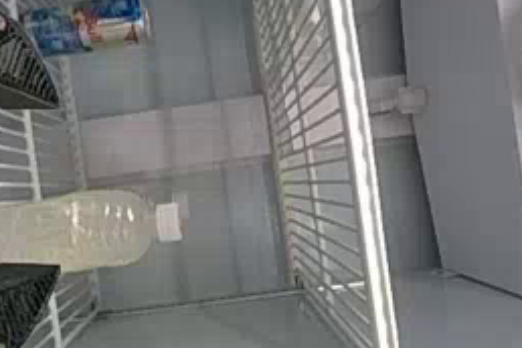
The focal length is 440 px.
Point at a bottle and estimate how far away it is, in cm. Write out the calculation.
Location: (83, 231)
Edge pixels: (74, 194), (83, 269)
Apparent span = sqrt((83 - 74)^2 + (269 - 194)^2) = 76 px
True span ≈ 5.8 cm
Depth = focal length * true span / apparent span = 440 * 5.8 / 76 = 33.6 cm
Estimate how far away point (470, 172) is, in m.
0.493
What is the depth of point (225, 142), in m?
0.614
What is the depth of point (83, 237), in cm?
32.9
